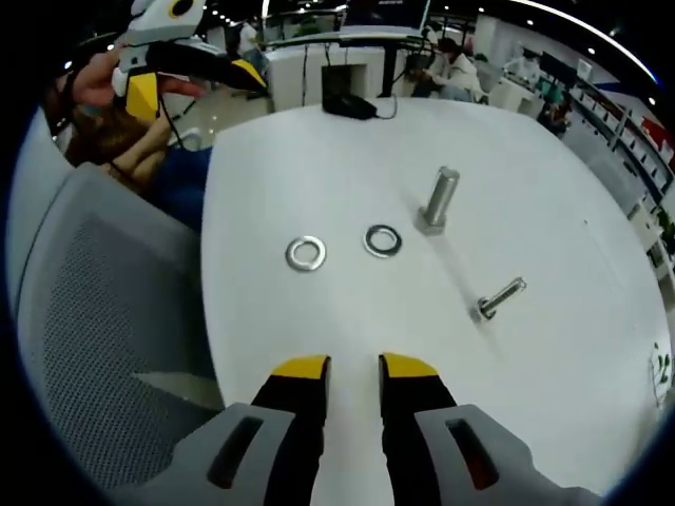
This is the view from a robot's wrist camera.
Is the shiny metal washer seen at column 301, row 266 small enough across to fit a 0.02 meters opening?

No

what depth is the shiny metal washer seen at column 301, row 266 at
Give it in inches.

I'd estimate 7.4 inches.

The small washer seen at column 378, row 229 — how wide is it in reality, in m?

That'd be about 0.034 meters.

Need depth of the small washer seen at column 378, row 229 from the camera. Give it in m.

It's 0.210 meters away.

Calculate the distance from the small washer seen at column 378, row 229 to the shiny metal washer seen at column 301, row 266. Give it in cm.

8.0 centimeters

